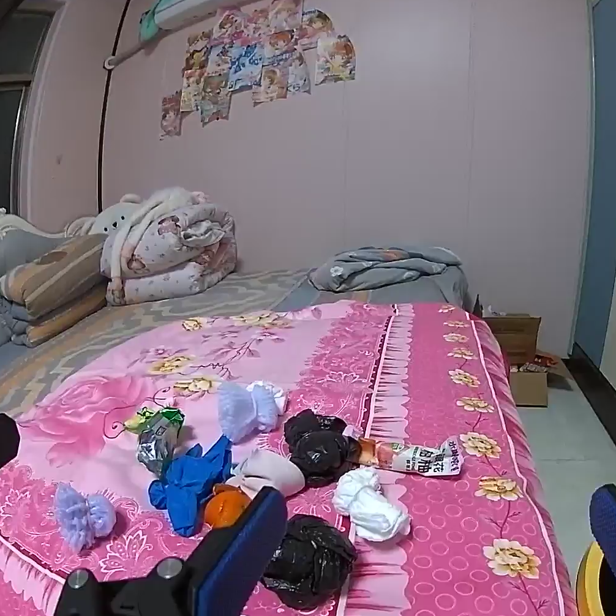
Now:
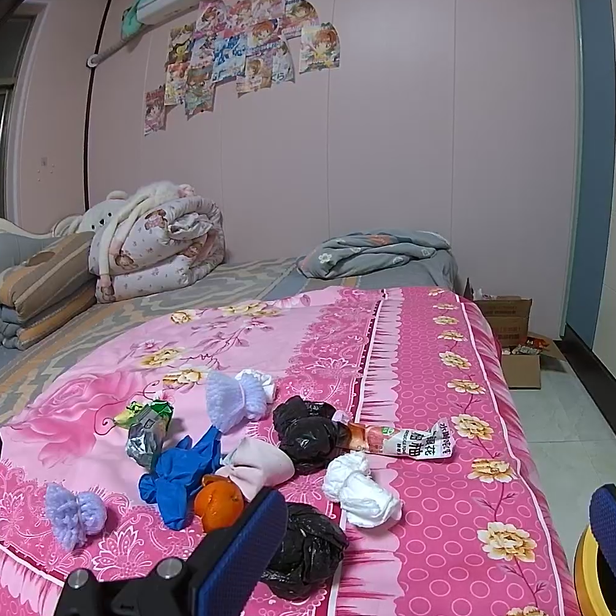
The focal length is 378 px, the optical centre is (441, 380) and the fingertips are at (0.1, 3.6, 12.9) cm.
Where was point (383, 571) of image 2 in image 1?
[391, 584]
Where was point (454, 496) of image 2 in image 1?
[461, 513]
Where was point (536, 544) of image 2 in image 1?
[540, 561]
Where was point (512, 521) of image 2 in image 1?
[518, 538]
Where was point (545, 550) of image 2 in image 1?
[549, 567]
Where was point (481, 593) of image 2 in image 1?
[485, 608]
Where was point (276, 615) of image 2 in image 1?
out of view
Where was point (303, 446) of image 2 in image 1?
[314, 459]
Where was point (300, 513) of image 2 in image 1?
[311, 525]
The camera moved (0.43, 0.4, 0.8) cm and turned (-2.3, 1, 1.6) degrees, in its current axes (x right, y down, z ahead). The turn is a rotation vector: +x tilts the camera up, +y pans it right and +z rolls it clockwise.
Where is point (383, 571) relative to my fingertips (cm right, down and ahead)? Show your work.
Match in image 1: (391, 584)
Lens distortion: too large to triangulate
Depth by eye ≈ 25.4 cm
Right of the camera ≈ -4.3 cm
Down from the camera ≈ 14.3 cm
From the fingertips = (right, down, depth) - fingertips = (-4.3, 14.3, 25.4) - (0.1, 3.6, 12.9) = (-4.4, 10.7, 12.5) cm
Would the fingertips close on that exact spot? no
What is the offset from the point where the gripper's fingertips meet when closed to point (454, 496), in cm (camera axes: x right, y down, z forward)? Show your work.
Match in image 1: (461, 513)
Lens distortion: small
With the camera's turn undone = (461, 513) rotated by (2.3, -1, -1.6) degrees = (458, 496)
Shift in x = 458 - 454 = 4 px, too small to triangulate
Depth by eye ≈ 34.3 cm
Right of the camera ≈ 1.2 cm
Down from the camera ≈ 10.9 cm
From the fingertips = (right, down, depth) - fingertips = (1.2, 10.9, 34.3) - (0.1, 3.6, 12.9) = (1.1, 7.3, 21.4) cm
Would the fingertips close on that exact spot? no
